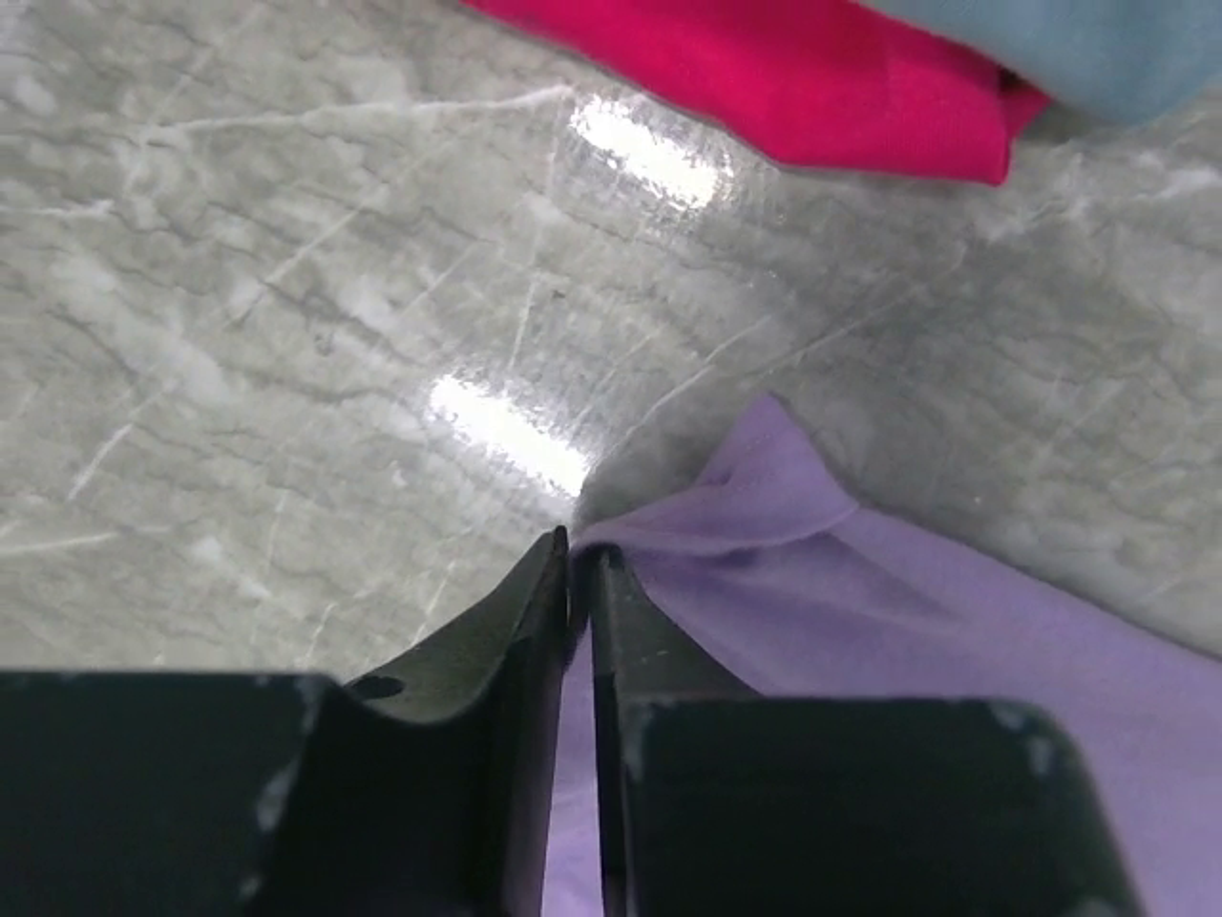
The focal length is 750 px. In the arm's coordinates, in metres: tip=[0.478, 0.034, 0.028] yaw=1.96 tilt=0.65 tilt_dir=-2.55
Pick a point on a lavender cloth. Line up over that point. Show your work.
Lavender cloth: at (808, 591)
Where the gripper would land: (590, 530)
Offset right in the image ≈ 0.046 m
Offset up in the image ≈ -0.009 m
Image right, in the arm's axes = (cos(yaw), sin(yaw)) = (cos(1.96), sin(1.96)) = (-0.379, 0.925)
Image up, in the arm's axes = (-sin(yaw), cos(yaw)) = (-0.925, -0.379)
Move = offset right · image right + offset up · image up = 0.046 · (-0.379, 0.925) + (-0.009) · (-0.925, -0.379) = (-0.009, 0.046) m
New position = tip + move = (0.478, 0.034) + (-0.009, 0.046) = (0.469, 0.080) m
Distance to move = √((-0.009)² + 0.046²) = 0.047 m
Lined up before the move (within 0.02 m)? 0.047 ≥ 0.02, so no
